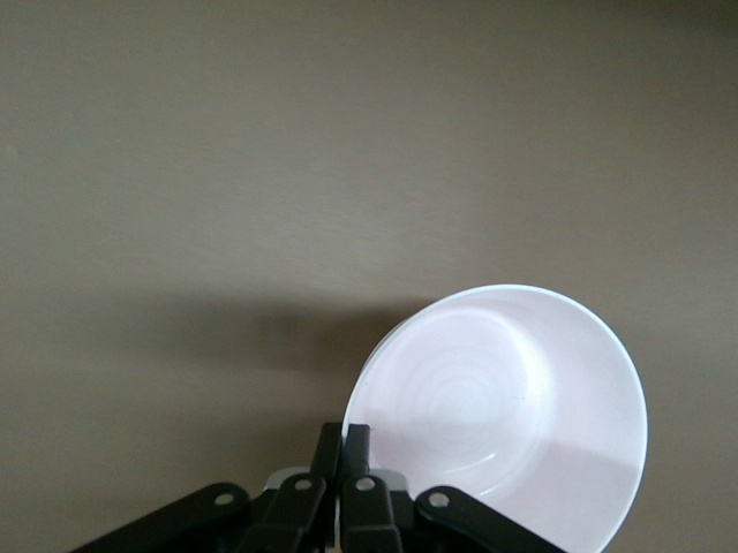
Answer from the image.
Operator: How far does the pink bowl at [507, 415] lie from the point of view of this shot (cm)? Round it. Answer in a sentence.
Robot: I'd estimate 20 cm.
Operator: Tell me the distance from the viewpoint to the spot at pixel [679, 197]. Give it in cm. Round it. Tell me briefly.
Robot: About 26 cm from the camera.
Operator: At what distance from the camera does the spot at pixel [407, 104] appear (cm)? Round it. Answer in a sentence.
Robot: The spot at pixel [407, 104] sits about 24 cm away.
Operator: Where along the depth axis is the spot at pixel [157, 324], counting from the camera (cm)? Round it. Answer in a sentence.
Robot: It's roughly 23 cm from the lens.
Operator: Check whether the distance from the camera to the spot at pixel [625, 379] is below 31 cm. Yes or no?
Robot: Yes.
